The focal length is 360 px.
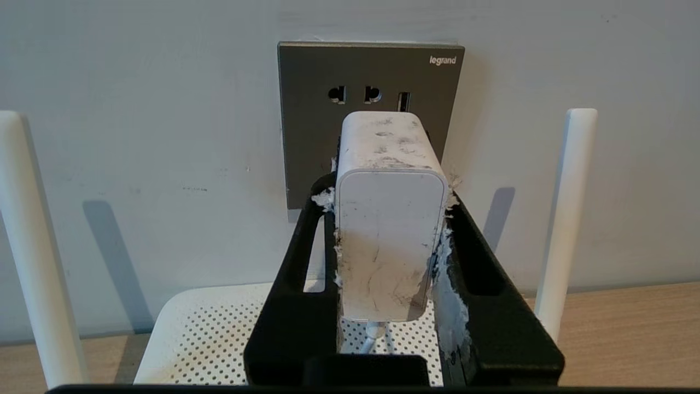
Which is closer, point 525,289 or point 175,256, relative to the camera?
point 175,256

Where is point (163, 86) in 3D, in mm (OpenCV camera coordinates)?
(-84, -52, 159)

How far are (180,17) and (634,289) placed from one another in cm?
35.1

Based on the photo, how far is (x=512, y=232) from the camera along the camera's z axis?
0.23 metres

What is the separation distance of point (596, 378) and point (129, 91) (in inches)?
12.05

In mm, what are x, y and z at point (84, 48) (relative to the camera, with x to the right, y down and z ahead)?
(-112, -64, 147)

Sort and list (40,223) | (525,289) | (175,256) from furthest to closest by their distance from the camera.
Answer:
1. (525,289)
2. (175,256)
3. (40,223)

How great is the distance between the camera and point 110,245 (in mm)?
204

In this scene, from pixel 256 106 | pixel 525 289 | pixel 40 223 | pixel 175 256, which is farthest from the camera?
pixel 525 289

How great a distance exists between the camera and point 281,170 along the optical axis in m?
0.19

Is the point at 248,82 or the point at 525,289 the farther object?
the point at 525,289

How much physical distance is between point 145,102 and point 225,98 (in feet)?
0.12

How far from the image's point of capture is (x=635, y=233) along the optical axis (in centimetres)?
25.3

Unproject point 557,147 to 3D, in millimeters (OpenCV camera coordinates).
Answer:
(118, -31, 201)

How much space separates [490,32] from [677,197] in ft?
0.63

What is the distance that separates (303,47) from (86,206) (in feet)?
0.47

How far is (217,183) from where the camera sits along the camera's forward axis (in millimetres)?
190

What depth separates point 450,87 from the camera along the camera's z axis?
165mm

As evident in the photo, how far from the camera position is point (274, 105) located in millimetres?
169

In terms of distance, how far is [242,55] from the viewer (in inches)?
6.11

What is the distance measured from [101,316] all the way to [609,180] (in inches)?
13.53

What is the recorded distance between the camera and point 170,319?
0.21 meters
